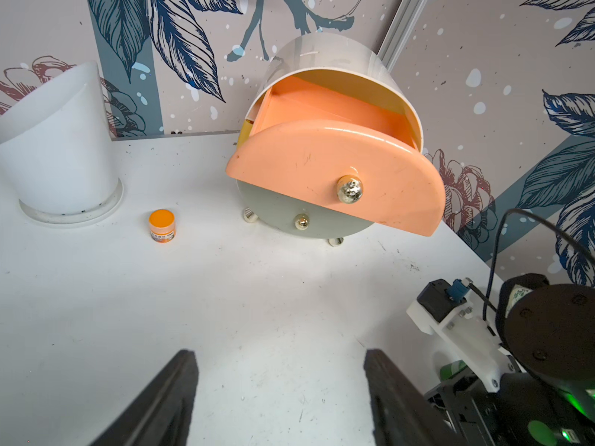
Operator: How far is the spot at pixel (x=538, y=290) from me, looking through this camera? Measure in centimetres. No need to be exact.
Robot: 18 centimetres
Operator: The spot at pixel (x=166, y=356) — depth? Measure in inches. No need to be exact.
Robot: 11 inches
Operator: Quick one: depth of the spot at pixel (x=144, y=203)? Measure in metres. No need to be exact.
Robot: 0.38 metres
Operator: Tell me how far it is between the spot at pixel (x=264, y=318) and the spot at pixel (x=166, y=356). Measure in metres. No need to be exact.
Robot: 0.12 metres
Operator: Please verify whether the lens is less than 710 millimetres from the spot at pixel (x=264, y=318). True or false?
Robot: true
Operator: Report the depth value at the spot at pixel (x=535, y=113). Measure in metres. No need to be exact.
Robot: 0.50 metres
